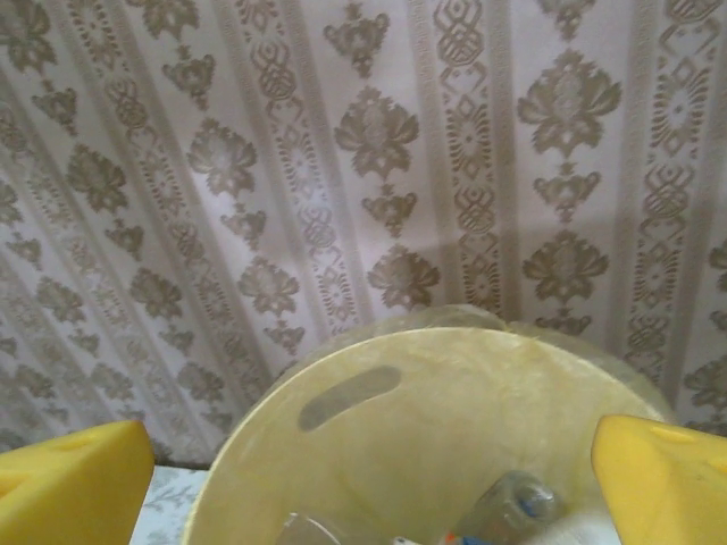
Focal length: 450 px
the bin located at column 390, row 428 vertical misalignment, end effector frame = Down: 20.3 cm.
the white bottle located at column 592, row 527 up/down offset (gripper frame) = Down: 21.1 cm.
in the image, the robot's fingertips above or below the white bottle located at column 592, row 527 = Above.
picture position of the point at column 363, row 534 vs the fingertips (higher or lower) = Lower.
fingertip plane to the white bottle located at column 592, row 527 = 12.6 cm.
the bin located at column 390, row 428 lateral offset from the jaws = Right: 2.0 cm.
